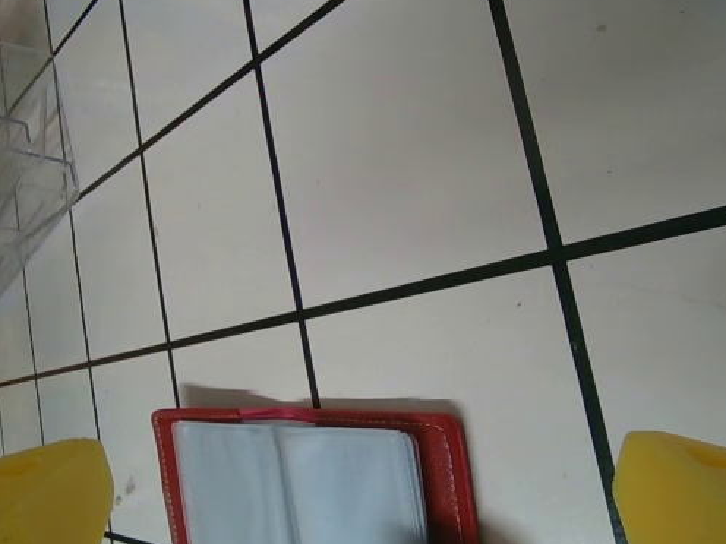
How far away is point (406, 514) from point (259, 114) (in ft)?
0.493

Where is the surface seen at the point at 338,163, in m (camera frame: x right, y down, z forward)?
(-0.008, -0.037, 0.194)

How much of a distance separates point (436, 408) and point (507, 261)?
1.96 inches

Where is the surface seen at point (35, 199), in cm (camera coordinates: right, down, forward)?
(-22.1, -4.9, 38.1)

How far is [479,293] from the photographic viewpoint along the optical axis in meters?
0.161

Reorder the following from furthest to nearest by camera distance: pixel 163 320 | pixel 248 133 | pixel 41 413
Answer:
pixel 41 413, pixel 163 320, pixel 248 133

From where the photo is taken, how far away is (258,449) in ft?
0.714

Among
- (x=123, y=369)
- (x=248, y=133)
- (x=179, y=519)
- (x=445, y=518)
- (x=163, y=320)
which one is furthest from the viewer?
(x=123, y=369)

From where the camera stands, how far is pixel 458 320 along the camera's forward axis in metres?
0.166

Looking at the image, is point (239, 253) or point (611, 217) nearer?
point (611, 217)

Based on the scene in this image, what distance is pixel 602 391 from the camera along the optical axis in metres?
0.139

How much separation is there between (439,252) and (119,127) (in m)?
0.215

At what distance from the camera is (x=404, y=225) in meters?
0.177

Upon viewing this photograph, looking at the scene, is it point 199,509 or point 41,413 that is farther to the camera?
point 41,413

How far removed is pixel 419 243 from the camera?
17.3cm

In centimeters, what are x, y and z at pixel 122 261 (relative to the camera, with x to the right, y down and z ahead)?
(-13.0, -0.6, 30.7)

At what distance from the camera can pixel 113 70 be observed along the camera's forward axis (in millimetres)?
305

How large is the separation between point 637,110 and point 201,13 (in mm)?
191

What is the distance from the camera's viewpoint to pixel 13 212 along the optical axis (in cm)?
40.8

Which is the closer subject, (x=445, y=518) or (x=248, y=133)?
(x=445, y=518)

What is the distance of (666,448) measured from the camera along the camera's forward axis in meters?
0.083

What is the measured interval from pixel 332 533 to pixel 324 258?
0.300 ft

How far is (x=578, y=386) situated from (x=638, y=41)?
0.082m
